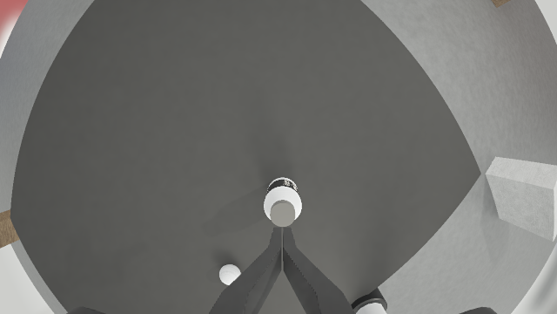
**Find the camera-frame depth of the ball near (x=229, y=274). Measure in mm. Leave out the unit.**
328

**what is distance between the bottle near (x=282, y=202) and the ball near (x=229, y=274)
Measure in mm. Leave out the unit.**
194

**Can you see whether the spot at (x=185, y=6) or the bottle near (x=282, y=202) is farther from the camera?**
spot at (x=185, y=6)

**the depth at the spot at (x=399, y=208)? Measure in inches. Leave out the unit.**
14

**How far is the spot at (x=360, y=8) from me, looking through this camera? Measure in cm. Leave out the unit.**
32

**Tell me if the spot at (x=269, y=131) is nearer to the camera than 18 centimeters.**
no

